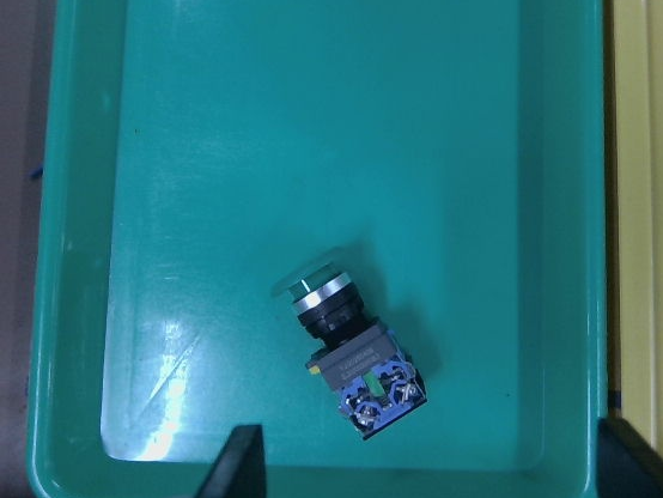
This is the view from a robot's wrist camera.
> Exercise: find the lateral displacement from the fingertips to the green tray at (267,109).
7.1 centimetres to the left
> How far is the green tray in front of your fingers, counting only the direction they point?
12.7 centimetres
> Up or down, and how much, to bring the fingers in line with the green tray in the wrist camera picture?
10.6 centimetres up
